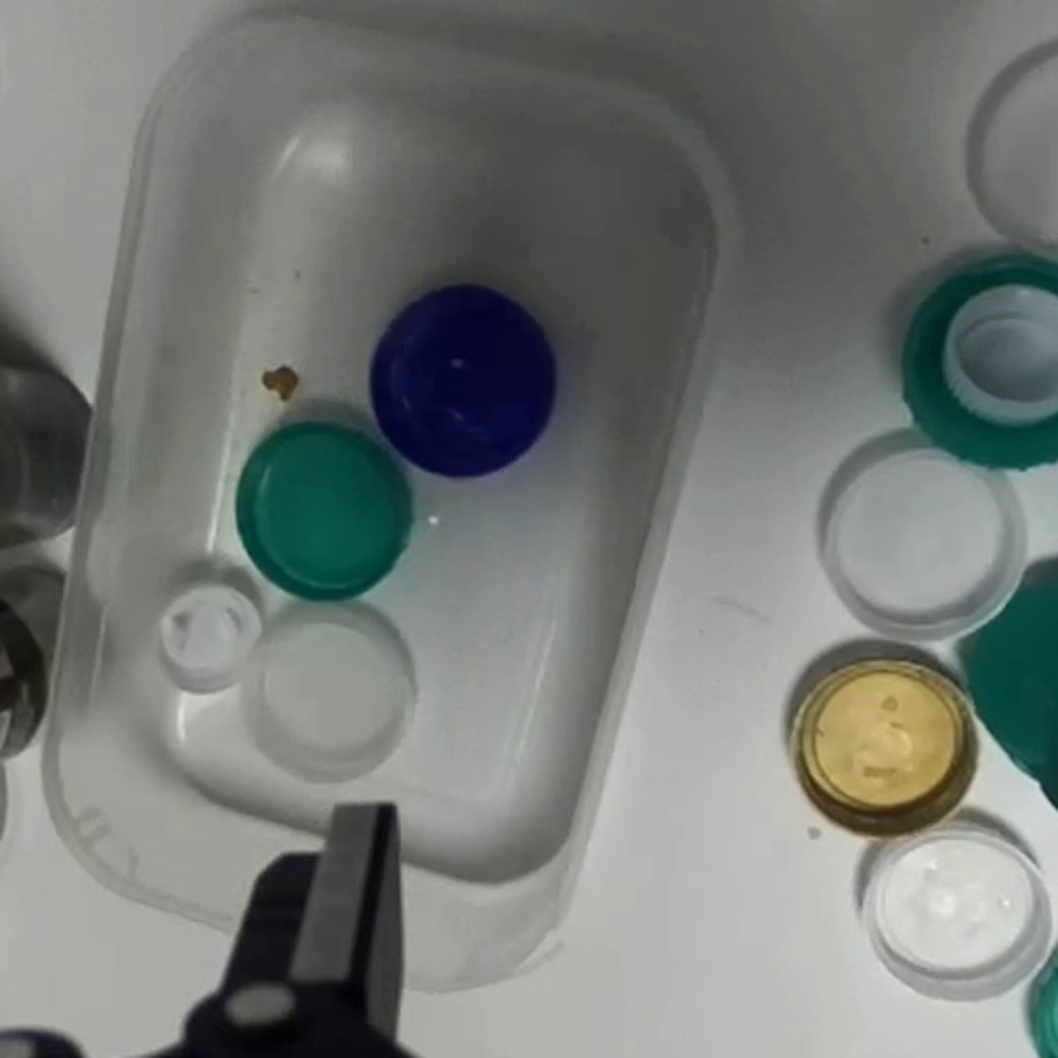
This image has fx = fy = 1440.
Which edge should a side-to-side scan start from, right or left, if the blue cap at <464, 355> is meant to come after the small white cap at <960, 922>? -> right
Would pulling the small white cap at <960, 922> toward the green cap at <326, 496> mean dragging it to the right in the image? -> no
